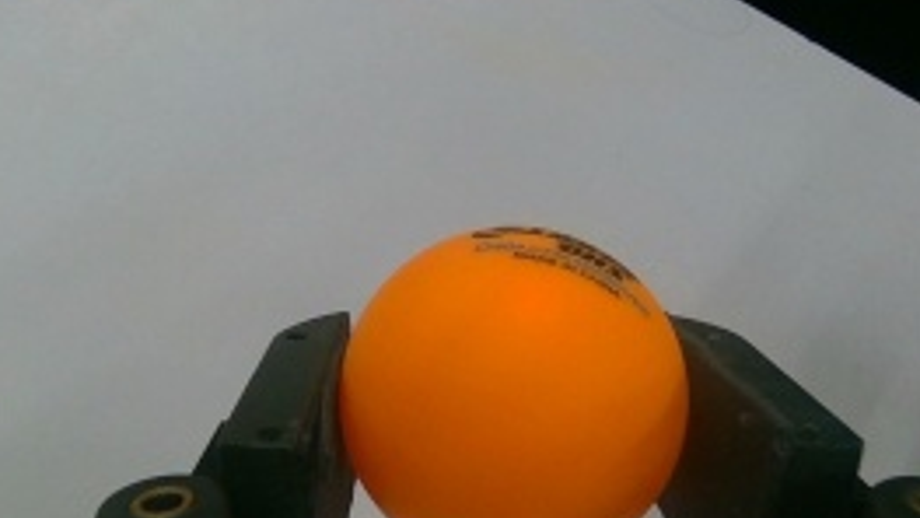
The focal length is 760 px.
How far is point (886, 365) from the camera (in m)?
0.263
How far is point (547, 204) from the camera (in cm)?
27.2
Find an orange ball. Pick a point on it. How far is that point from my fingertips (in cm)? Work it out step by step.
Where the fingertips would meet: pixel (490, 381), depth ≈ 11.2 cm
Orange ball: pixel (515, 400), depth ≈ 8.2 cm
Ahead = object depth − fingertip depth = 8.2 − 11.2 = -3.0 cm
Right of the fingertips ≈ 0.0 cm
Down from the fingertips ≈ 0.2 cm
Total distance = √(ahead² + right² + down²) = √((-3.0)² + 0.0² + 0.2²) = 3.0 cm
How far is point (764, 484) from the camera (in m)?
0.076
